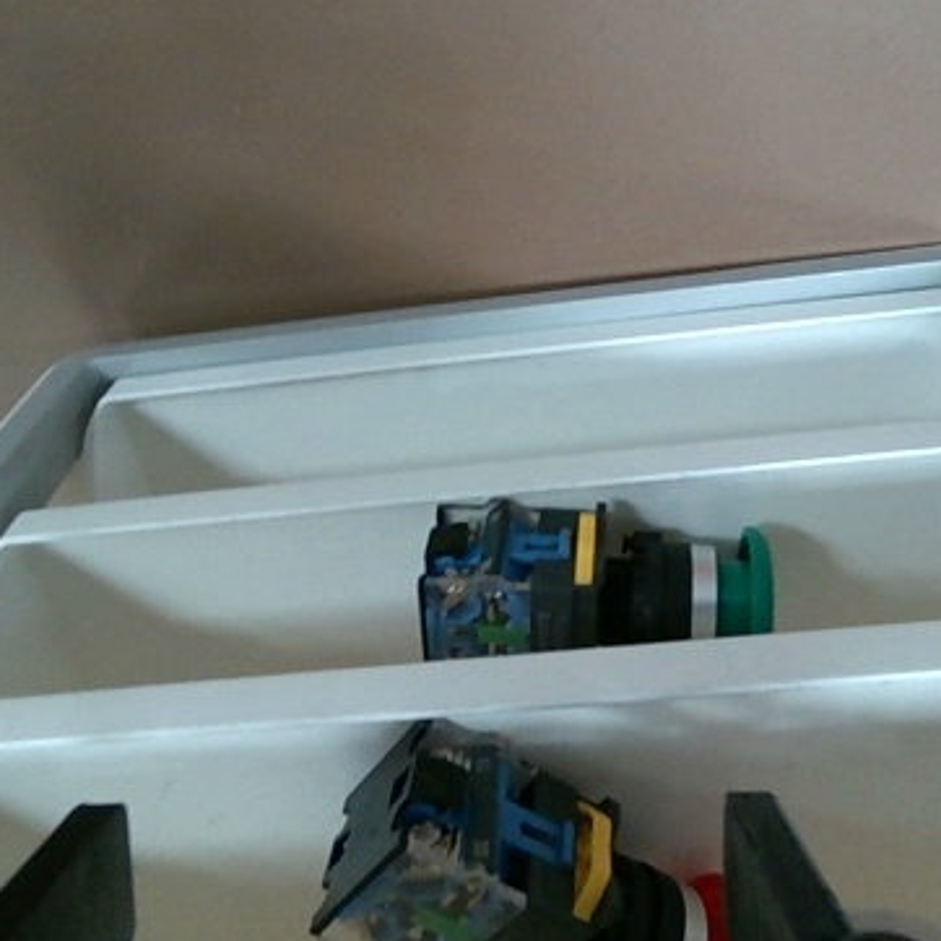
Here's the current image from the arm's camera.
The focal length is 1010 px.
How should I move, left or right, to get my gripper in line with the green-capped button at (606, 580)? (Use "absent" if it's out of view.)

right

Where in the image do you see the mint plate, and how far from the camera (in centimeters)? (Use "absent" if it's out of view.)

absent

